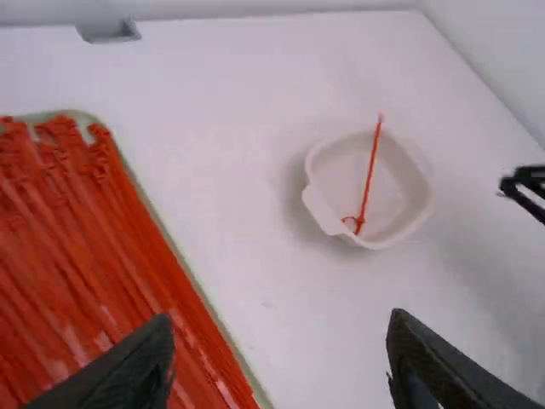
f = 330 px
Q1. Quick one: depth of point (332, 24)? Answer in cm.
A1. 62.8

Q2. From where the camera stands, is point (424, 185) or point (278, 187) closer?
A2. point (278, 187)

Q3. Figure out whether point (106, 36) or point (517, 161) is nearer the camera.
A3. point (106, 36)

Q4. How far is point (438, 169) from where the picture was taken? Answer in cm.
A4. 55.1

